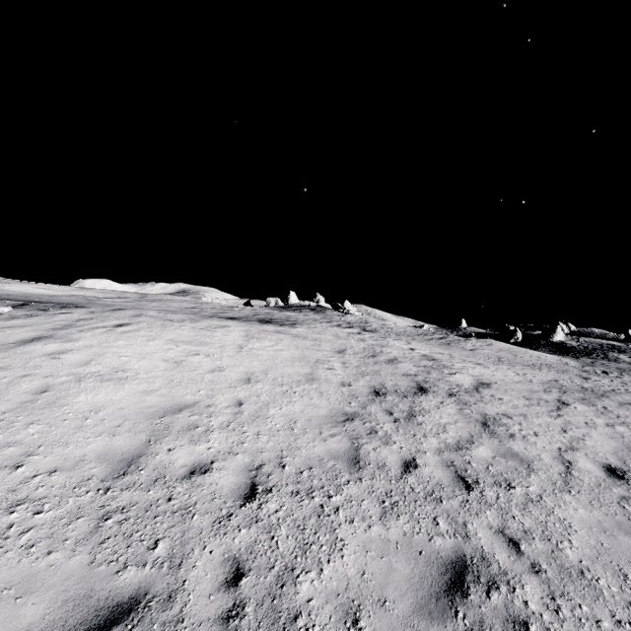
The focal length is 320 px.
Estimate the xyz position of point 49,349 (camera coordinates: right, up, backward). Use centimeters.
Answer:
(-720, -92, -855)

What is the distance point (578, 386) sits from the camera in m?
15.8

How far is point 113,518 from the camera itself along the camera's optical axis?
4.32 meters

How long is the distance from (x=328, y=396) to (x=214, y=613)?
6024 mm

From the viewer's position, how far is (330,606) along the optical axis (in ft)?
11.8

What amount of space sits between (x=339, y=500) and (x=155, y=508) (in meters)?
2.81

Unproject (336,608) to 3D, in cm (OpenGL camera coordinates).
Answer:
(24, -332, -358)

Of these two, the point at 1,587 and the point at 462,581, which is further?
the point at 462,581

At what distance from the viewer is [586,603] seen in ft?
13.1

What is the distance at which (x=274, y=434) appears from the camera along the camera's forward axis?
6.89m

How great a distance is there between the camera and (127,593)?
344 centimetres

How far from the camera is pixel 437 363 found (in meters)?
16.8

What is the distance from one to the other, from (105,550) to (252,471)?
229 centimetres

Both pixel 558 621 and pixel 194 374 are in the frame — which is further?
pixel 194 374

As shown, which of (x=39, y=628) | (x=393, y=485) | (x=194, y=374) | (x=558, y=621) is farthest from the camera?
(x=194, y=374)

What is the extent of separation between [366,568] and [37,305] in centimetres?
1388

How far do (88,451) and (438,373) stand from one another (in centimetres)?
1313

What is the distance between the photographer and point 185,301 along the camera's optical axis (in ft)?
103

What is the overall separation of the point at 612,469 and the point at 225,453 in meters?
8.90

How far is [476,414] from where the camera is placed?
31.9ft

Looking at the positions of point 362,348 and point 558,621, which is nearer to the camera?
point 558,621

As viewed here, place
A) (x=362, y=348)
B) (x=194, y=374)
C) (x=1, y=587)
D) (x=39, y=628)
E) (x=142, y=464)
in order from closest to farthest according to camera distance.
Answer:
(x=39, y=628)
(x=1, y=587)
(x=142, y=464)
(x=194, y=374)
(x=362, y=348)

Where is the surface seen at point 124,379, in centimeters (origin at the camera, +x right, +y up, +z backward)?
(-476, -159, -788)
